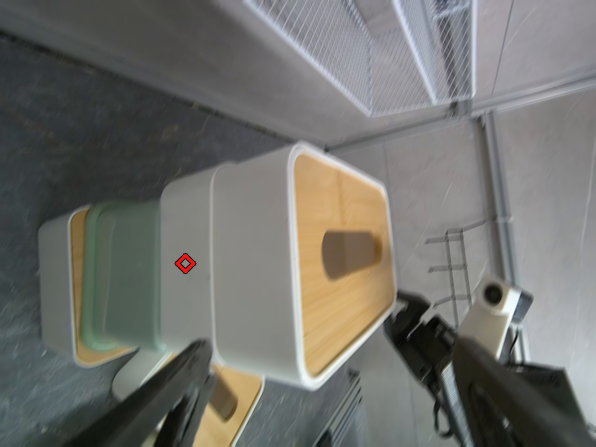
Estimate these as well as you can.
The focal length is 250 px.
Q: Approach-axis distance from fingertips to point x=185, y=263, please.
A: about 0.068 m
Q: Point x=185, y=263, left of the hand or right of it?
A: left
